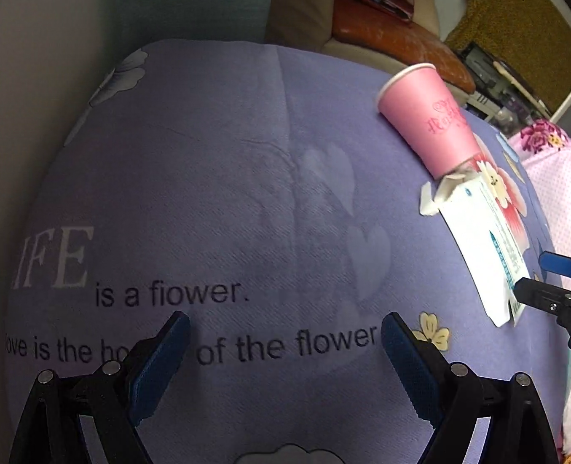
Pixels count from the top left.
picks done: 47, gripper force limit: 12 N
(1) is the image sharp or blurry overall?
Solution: It's a bit soft and grainy, but the printed text is still readable.
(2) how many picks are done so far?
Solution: 47 picks are done.
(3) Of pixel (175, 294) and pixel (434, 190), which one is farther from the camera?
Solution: Pixel (434, 190)
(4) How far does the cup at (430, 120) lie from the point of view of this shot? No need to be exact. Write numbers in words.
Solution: Seven inches
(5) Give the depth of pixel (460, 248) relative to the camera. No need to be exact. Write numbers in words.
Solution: Seven inches
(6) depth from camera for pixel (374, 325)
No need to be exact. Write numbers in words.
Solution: Five inches
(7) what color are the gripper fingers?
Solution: They're dark, a blue-black shade.
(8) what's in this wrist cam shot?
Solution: A tabletop with a purple printed cover, a pink cup-like object and a white packet near the right side, and dark gripper fingers along the bottom and right edges.
